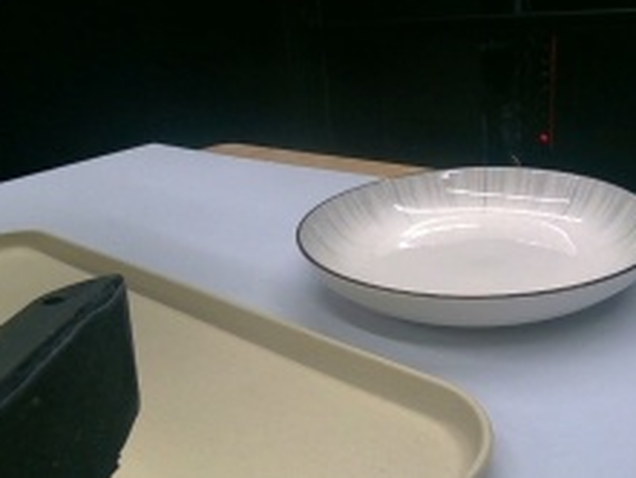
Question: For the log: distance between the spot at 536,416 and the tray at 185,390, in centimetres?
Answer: around 13.4 cm

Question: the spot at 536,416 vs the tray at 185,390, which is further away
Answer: the tray at 185,390

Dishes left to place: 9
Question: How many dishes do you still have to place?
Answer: 9 dishes.

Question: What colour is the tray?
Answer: The tray is a pale yellowish beige.

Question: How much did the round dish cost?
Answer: I can't tell from the photo.

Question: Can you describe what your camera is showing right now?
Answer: A shallow tray and a round, glossy dish with a dark rim sit on a pale tabletop. A dark gripper finger reaches in from the lower left. The background is almost black, apart from a small red light.

